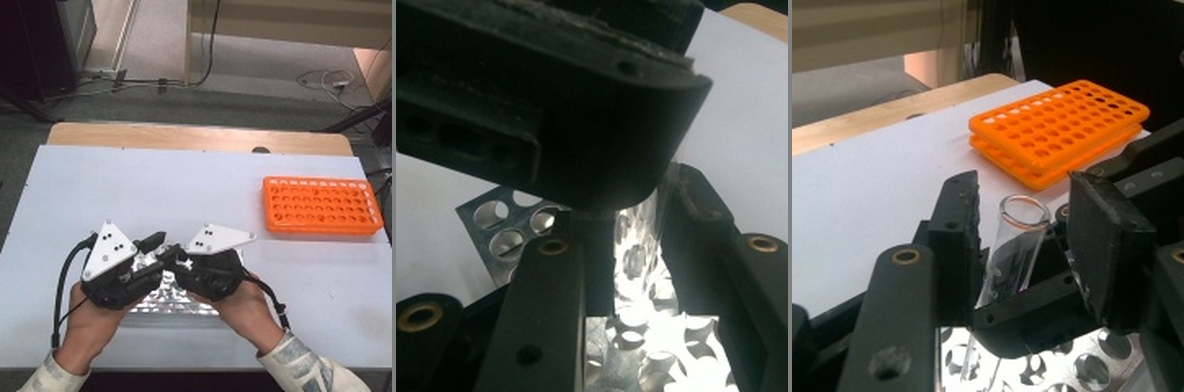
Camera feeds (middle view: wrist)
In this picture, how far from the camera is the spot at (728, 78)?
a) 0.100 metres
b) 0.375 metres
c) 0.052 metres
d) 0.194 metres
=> b
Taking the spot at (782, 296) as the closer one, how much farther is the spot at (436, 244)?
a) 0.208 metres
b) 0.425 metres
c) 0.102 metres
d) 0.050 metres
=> a
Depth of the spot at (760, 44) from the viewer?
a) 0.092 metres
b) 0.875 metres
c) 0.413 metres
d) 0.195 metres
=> c
